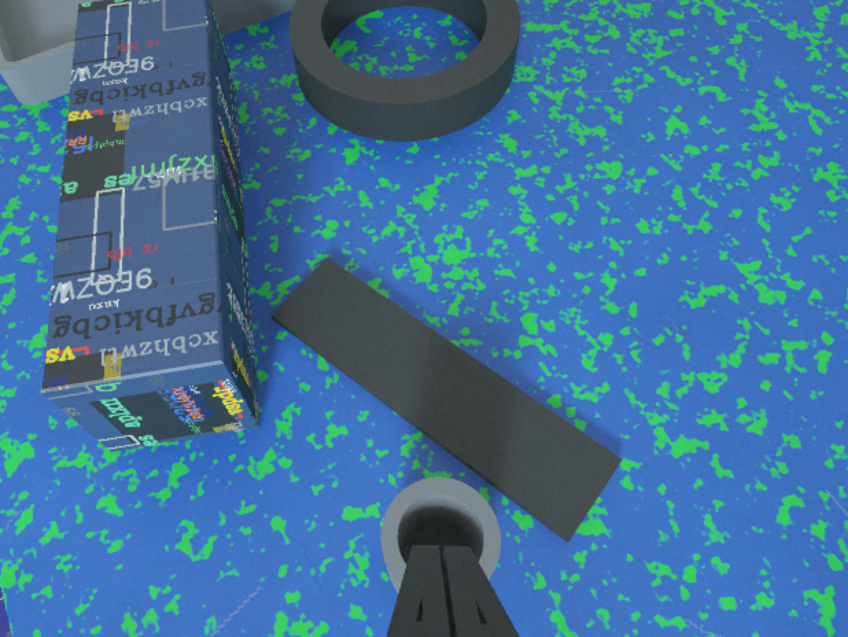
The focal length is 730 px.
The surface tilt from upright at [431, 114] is 0°.
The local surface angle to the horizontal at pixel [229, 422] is 90°.
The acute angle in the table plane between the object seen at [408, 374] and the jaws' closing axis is 38°.
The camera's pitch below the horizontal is 63°.
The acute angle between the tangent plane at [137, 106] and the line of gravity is 90°.
